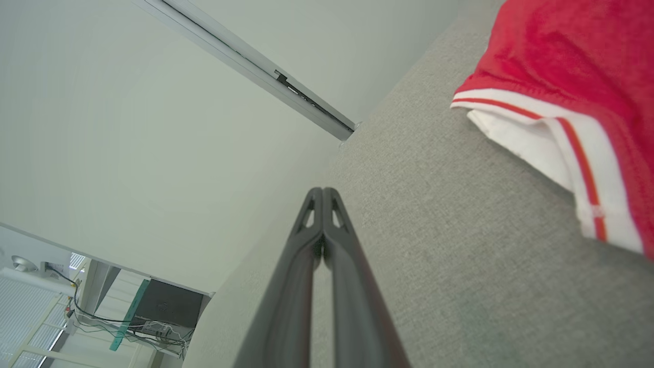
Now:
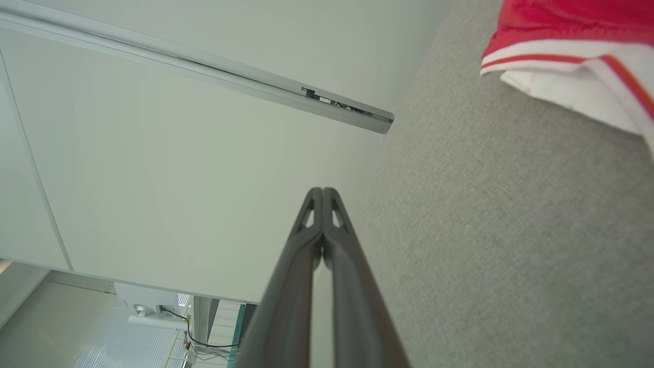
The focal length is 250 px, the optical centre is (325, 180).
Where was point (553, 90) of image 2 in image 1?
[507, 137]
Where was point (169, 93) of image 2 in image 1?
[124, 24]
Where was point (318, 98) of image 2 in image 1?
[287, 86]
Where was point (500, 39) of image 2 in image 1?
[475, 81]
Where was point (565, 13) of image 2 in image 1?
[537, 74]
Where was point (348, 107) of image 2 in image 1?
[314, 104]
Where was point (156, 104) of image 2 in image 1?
[103, 31]
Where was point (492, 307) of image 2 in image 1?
[409, 316]
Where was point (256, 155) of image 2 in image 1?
[206, 122]
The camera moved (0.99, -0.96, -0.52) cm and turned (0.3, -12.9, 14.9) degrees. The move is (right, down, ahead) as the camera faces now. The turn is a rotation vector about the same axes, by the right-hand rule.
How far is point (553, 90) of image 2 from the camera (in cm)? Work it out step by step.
Match in image 1: (507, 137)
Lens distortion: too large to triangulate
Estimated depth ≈ 12.7 cm
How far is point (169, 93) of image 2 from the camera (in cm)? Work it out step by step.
Match in image 1: (124, 24)
Lens distortion: too large to triangulate
Estimated depth ≈ 65.9 cm
